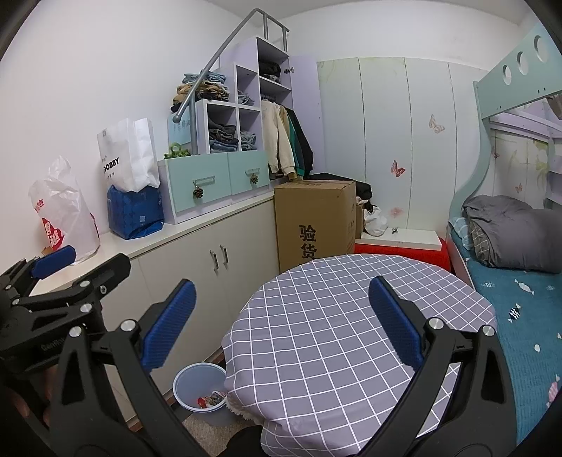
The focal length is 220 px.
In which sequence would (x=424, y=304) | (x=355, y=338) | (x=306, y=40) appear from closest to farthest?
1. (x=355, y=338)
2. (x=424, y=304)
3. (x=306, y=40)

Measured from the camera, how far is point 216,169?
1.055 metres

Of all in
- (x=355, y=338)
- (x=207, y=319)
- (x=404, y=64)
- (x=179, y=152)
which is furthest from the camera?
(x=404, y=64)

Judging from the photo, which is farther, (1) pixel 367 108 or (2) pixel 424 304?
(1) pixel 367 108

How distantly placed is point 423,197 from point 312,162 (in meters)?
0.946

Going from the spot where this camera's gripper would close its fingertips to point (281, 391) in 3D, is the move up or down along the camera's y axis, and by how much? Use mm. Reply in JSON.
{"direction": "down", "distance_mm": 217}

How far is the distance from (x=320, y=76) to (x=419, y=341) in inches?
79.33

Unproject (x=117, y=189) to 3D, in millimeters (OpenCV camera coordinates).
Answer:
(-689, -118, 711)

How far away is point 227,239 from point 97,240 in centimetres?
62.8

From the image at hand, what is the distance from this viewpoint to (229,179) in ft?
3.739

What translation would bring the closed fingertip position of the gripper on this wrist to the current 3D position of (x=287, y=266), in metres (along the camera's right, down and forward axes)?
(0.034, 0.285, 1.292)

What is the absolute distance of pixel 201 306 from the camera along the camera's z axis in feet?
2.954

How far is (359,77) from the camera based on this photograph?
1440 millimetres

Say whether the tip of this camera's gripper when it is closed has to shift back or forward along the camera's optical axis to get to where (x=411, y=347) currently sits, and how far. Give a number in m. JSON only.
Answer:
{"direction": "back", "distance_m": 0.069}

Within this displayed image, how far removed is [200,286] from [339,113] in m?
1.623

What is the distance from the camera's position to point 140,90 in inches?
34.15

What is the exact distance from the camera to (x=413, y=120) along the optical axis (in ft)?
4.412

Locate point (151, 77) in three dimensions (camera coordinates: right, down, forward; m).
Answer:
(-0.771, -0.828, 0.902)

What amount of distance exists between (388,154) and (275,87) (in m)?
1.057

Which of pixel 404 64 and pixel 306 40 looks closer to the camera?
pixel 404 64

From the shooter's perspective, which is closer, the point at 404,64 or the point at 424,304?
the point at 424,304

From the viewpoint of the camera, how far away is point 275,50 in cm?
140.7

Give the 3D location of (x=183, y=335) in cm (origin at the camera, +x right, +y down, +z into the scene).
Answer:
(-44.6, 53.0, 79.5)

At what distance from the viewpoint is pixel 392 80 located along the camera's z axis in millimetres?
1315

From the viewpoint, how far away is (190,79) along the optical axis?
102.5 centimetres

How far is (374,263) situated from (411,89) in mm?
1531

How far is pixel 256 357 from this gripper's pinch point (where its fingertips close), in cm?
27.5
